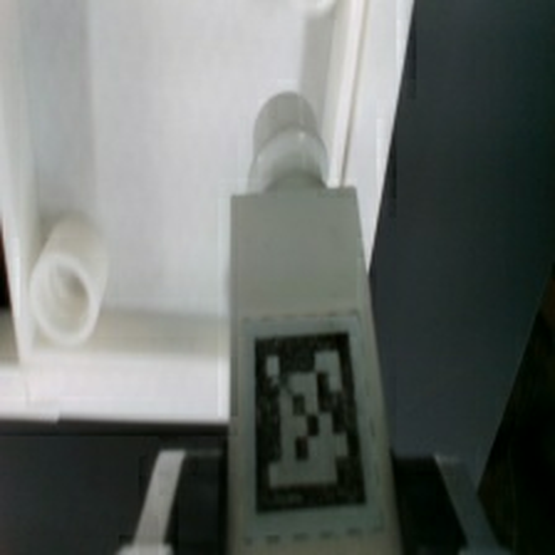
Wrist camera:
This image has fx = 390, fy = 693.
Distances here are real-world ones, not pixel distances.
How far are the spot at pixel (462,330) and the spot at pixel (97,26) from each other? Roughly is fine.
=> about 0.26 metres
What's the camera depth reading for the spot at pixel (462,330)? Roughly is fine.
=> about 0.29 metres
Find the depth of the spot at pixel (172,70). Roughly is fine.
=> about 0.20 metres
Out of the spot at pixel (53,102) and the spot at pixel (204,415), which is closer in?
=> the spot at pixel (53,102)
